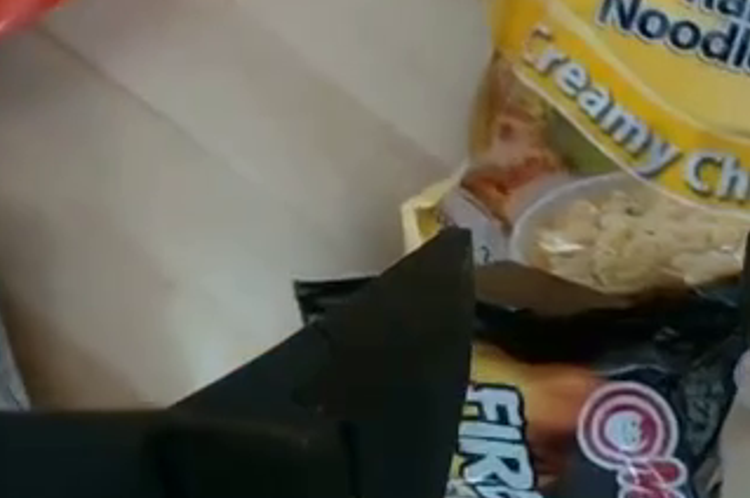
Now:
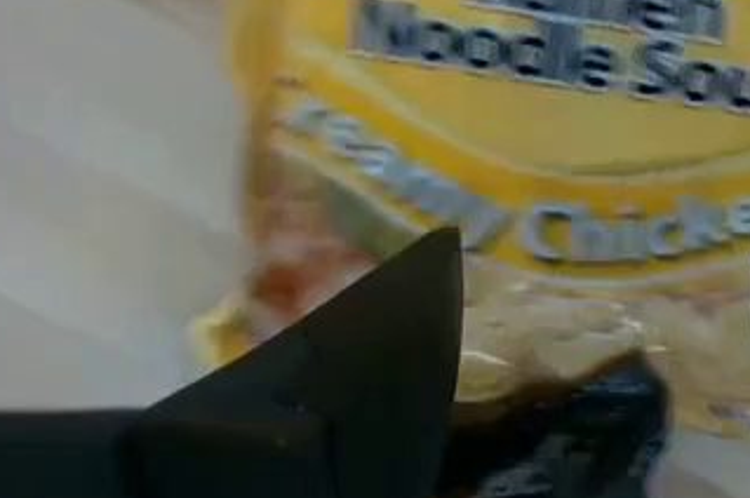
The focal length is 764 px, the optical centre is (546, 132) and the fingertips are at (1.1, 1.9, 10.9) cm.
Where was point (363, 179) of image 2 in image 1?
[578, 112]
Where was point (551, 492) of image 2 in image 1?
[658, 369]
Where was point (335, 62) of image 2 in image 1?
[577, 26]
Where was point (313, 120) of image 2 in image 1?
[551, 65]
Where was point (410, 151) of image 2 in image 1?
[617, 97]
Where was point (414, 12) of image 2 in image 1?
[643, 2]
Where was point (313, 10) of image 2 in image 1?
out of view
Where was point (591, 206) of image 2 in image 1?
[737, 158]
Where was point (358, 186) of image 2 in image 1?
[574, 117]
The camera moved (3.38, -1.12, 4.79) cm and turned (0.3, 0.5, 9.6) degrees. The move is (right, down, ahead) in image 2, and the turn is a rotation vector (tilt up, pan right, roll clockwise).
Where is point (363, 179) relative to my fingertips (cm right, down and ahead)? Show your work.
Match in image 1: (578, 112)
Lens distortion: small
Corrected for the turn = (578, 112) rotated by (-0.3, -0.5, -9.6) degrees = (568, 111)
Disparity in x = 568 - 363 = 205 px
Pixels from centre = 568 - 546 = 22 px
Depth = (focal length * move right - pixels from centre * move ahead) / disparity = (764 * 3.38 - 22 * 4.79) / 205 = (2582.32 - 105.38) / 205 = 2476.94 / 205 = 12.1 cm
Right of the camera = (x - centre x) * depth / focal length = (363 - 546) * 12.1 / 764 = -2.9 cm
Down from the camera = (y - centre y) * depth / focal length = (179 - 132) * 12.1 / 764 = 0.7 cm
From the fingertips = (right, down, depth) - fingertips = (-2.9, 0.7, 12.1) - (1.1, 1.9, 10.9) = (-4.0, -1.2, 1.2) cm
Between the fingers? maybe
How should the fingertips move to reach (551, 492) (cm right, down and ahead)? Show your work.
Match in image 1: (658, 369)
Lens distortion: small
Corrected for the turn = (658, 369) rotated by (-0.3, -0.5, -9.6) degrees = (690, 352)
Disparity in y = 352 - 492 = -140 px
Pixels from centre = 352 - 132 = 220 px
Depth = (focal length * move down - pixels from centre * move ahead) / disparity = (764 * (-1.12) - 220 * 4.79) / (-140) = (-855.68 - 1053.8) / (-140) = -1909.48 / (-140) = 13.6 cm
Right of the camera = (x - centre x) * depth / focal length = (551 - 546) * 13.6 / 764 = 0.1 cm
Down from the camera = (y - centre y) * depth / focal length = (492 - 132) * 13.6 / 764 = 6.4 cm
From the fingertips = (right, down, depth) - fingertips = (0.1, 6.4, 13.6) - (1.1, 1.9, 10.9) = (-1.0, 4.5, 2.7) cm
Between the fingers? no
